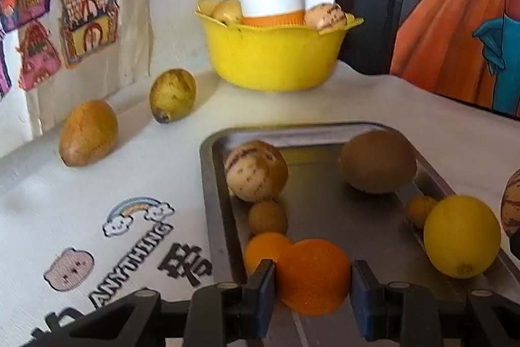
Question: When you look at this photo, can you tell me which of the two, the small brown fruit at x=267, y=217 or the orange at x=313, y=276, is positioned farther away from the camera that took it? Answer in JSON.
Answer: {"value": "small brown fruit"}

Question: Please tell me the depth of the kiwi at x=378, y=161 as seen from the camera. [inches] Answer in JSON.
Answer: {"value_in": 11.9}

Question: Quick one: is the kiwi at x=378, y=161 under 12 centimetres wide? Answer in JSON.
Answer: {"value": true}

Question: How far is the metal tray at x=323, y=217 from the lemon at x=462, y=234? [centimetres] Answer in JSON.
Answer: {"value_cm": 10.9}

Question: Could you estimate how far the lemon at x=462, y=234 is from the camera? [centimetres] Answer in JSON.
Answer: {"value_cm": 22.8}

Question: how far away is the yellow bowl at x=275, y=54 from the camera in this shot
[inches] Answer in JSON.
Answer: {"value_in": 16.3}

